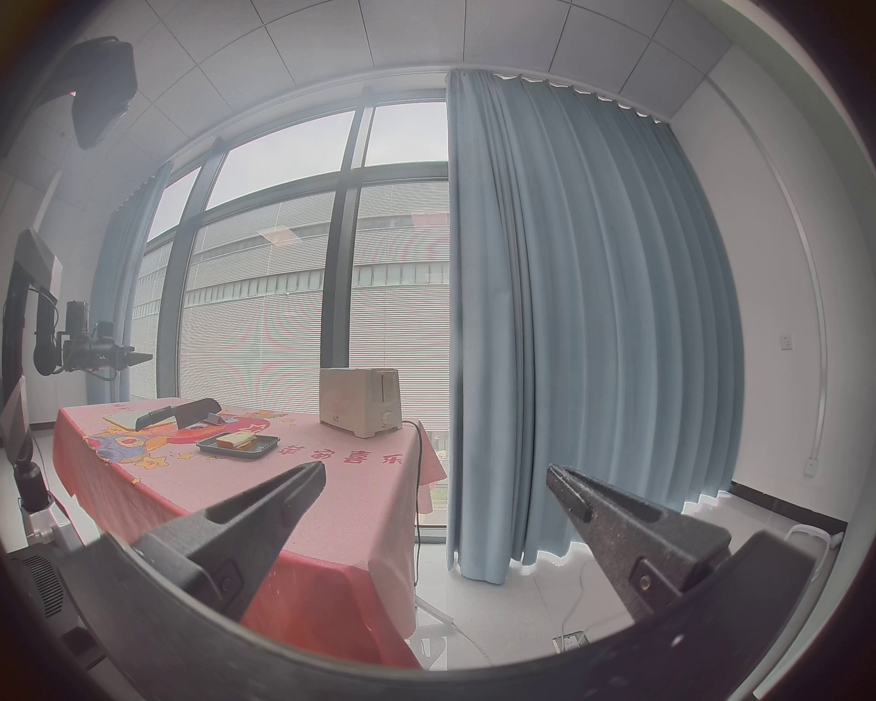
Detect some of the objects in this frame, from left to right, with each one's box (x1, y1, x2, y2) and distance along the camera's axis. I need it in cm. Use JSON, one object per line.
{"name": "black plastic object", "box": [196, 432, 279, 460], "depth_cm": 40.8}
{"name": "bread slice", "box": [215, 430, 256, 450], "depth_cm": 37.4}

